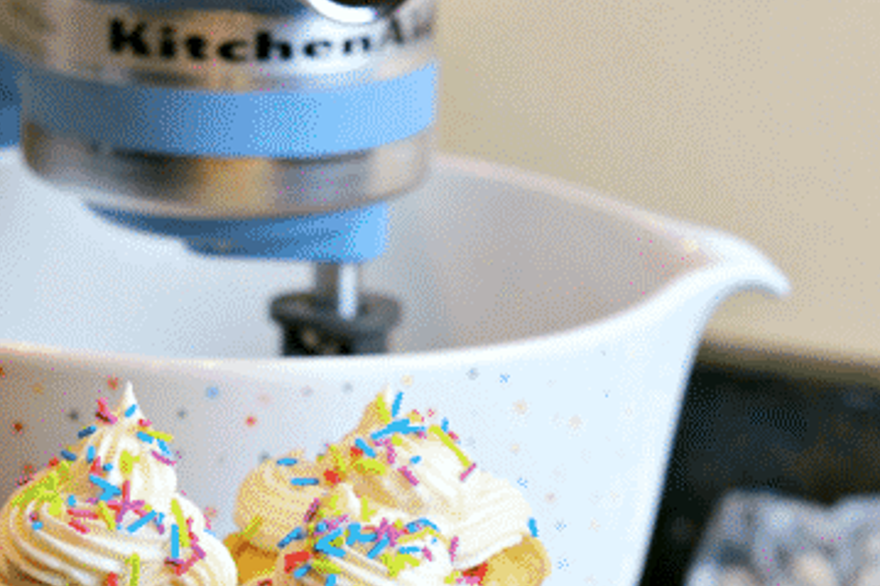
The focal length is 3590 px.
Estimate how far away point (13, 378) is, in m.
0.870
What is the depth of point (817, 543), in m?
1.122
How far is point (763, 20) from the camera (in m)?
1.134
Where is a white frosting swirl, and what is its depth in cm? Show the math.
Pixel: (390, 484)
Endpoints: (248, 474), (523, 496)
Size in pixels = sqrt((523 - 248)^2 + (496 - 474)^2) = 276 px
Actual size ≈ 6.0 cm
Distance from the camera = focal length * actual size / size in pixels = 3590 * 6.0 / 276 = 78.0 cm
